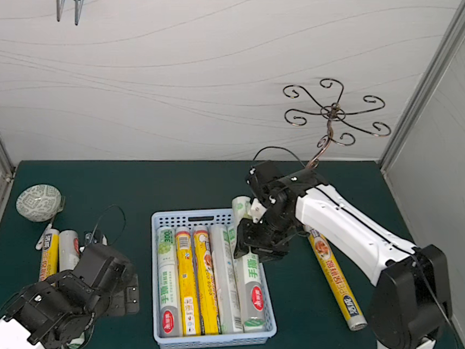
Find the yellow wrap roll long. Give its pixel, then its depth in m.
(186, 266), 0.963 m
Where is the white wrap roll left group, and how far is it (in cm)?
(221, 251), 98.1 cm
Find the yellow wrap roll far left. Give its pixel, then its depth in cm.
(50, 238), 101.3 cm
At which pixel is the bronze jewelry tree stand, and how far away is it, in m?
(332, 112), 0.904 m
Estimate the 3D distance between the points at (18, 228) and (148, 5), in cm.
65.4
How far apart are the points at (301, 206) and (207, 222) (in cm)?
43.4
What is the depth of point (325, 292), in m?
0.962
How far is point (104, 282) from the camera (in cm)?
56.4
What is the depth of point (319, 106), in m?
0.927
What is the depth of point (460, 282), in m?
0.767
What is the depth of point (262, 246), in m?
0.789
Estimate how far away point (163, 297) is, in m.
0.908
